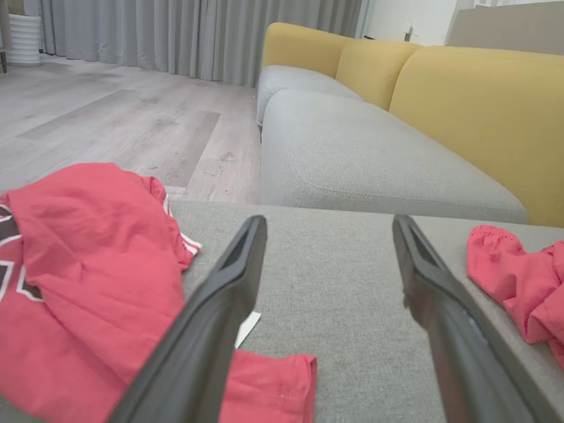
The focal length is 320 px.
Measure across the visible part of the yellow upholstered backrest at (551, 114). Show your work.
Actual size ≈ 40.8 cm
Endpoints: (530, 216), (563, 57)
Size in the image = sqrt((563 - 530)^2 + (216 - 57)^2) = 162 px
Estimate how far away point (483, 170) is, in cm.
92.2
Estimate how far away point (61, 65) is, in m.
2.56
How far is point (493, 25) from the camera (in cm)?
141.0
